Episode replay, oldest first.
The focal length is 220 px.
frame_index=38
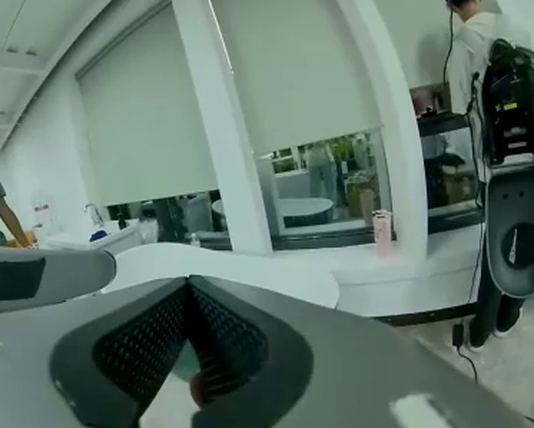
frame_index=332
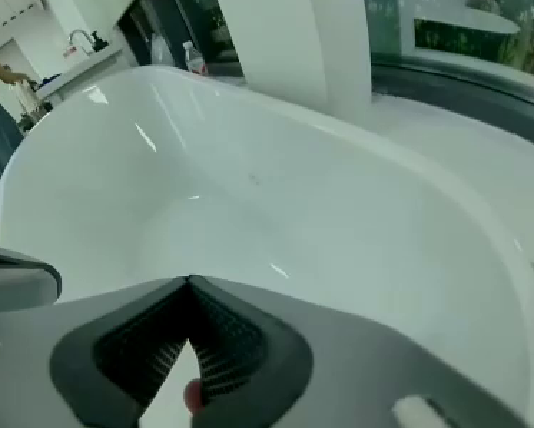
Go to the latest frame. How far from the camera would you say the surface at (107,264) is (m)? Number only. 0.62
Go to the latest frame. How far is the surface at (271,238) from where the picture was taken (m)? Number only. 0.62
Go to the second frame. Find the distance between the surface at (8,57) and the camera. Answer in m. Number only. 1.66
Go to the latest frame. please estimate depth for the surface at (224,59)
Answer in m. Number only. 0.93
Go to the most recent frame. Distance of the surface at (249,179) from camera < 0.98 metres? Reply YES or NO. YES
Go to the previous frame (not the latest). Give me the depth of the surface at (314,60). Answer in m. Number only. 1.10
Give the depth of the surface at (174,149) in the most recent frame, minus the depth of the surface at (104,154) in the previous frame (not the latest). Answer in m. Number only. -1.00
